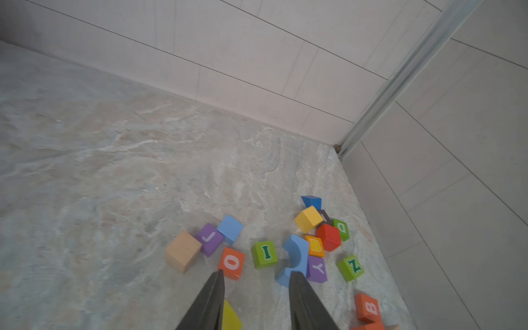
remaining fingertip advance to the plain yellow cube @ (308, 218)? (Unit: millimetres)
188
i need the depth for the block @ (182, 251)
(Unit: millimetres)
216
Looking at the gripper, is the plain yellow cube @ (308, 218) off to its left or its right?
right
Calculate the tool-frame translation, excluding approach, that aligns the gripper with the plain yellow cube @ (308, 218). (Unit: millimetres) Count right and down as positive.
(89, 114)
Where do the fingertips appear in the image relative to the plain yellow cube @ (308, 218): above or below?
below
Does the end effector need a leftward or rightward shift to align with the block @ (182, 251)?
left
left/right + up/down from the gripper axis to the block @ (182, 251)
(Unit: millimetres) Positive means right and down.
(-86, 83)
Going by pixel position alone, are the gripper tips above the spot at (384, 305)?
yes
